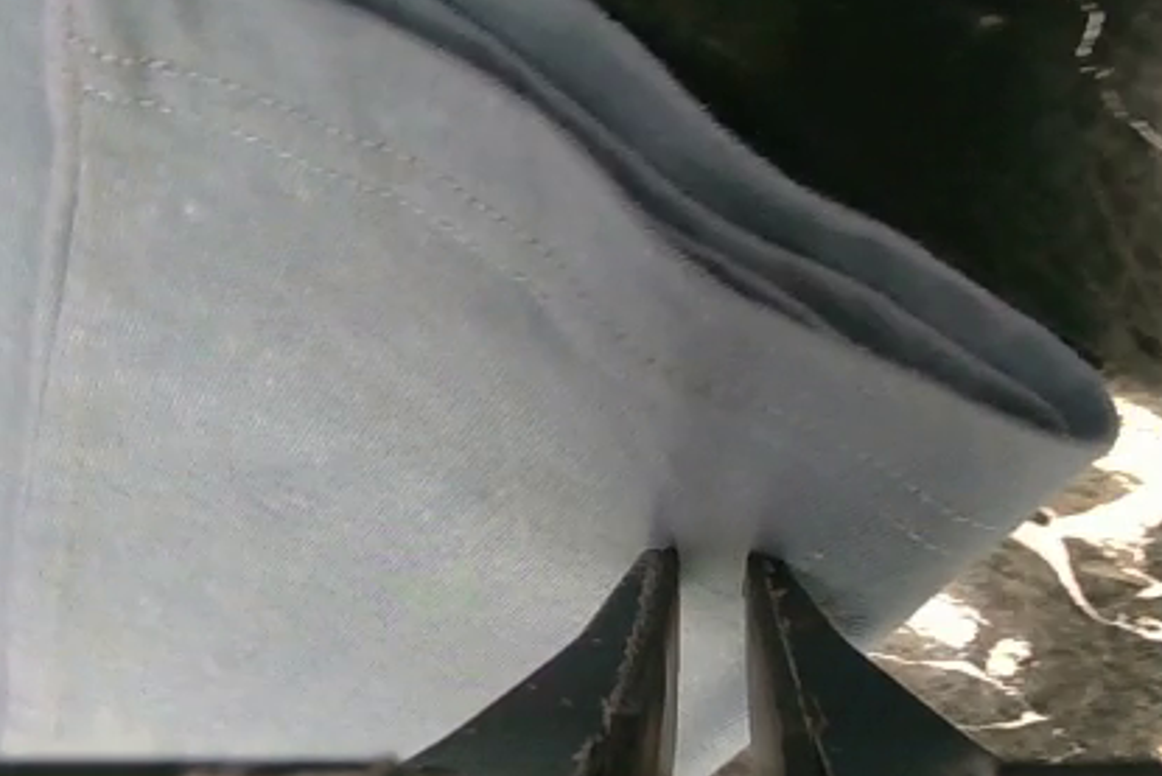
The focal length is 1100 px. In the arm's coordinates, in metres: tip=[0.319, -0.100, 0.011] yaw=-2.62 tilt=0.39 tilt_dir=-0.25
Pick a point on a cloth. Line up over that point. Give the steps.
Cloth: at (298, 298)
Where the gripper would land: (716, 564)
Offset right in the image ≈ -0.056 m
Offset up in the image ≈ 0.035 m
Image right, in the arm's axes = (cos(yaw), sin(yaw)) = (cos(-2.62), sin(-2.62)) = (-0.867, -0.498)
Image up, in the arm's axes = (-sin(yaw), cos(yaw)) = (0.498, -0.867)
Move = offset right × image right + offset up × image up = -0.056 × (-0.867, -0.498) + 0.035 × (0.498, -0.867) = (0.066, -0.002) m
Goal = tip + move = (0.319, -0.100) + (0.066, -0.002) = (0.385, -0.102) m
Distance to move = √(0.066² + (-0.002)²) = 0.066 m
Lined up before moving (within 0.02 m)? 0.066 ≥ 0.02, so no
